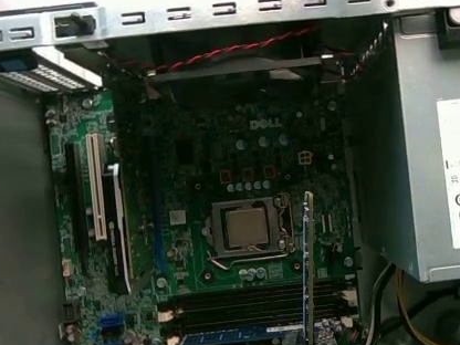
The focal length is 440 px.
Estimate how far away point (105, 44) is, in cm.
22.0
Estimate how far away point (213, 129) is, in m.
0.367
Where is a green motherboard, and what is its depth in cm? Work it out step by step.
Position in the image: (212, 178)
Edges: (59, 234), (351, 210)
Apparent span = √((351 − 59)² + (234 − 210)²) = 293 px
Physical span ≈ 24.4 cm
Distance from the camera = focal length × physical span / apparent span = 440 × 24.4 / 293 = 36.6 cm
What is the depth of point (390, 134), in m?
0.253
